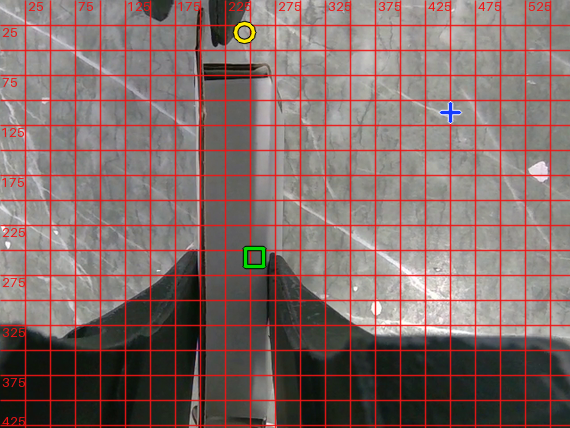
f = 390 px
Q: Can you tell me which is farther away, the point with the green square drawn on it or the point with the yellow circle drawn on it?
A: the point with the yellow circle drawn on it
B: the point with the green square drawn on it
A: A
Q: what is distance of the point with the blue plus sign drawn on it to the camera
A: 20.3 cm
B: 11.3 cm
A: A
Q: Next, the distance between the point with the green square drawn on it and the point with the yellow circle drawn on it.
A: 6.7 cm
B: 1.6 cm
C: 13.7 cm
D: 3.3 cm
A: C
